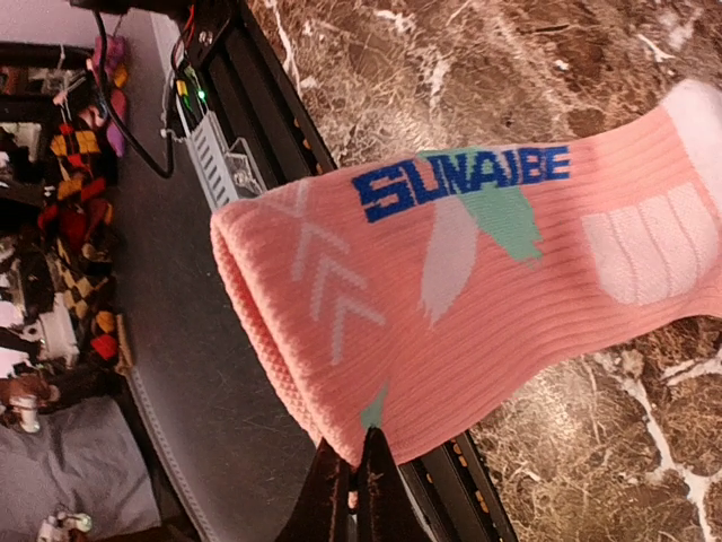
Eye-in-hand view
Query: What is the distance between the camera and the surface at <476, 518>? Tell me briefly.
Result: Close to 198 mm.
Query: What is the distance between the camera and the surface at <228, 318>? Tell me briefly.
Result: Close to 316 mm.
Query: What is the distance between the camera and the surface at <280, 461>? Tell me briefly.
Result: Close to 304 mm.
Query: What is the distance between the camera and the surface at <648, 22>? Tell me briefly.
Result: Close to 112 mm.
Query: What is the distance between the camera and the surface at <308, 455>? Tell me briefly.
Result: Close to 278 mm.
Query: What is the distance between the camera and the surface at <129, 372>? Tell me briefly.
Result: Close to 509 mm.
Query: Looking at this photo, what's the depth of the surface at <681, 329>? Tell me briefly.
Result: Depth: 125 mm.
